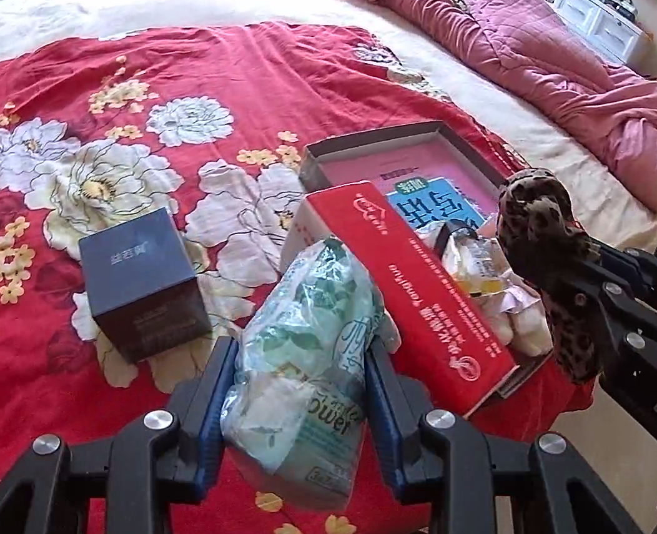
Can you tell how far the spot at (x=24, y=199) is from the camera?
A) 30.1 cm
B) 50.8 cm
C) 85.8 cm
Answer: A)
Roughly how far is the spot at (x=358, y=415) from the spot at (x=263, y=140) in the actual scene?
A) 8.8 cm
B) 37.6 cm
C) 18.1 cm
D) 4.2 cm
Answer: B)
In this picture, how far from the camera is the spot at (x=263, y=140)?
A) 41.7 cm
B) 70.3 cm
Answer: A)
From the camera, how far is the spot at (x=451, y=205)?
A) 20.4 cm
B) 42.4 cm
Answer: B)
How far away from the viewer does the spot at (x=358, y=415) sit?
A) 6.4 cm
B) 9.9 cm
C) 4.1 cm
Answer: B)
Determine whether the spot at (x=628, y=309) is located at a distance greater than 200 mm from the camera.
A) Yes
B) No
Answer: B)
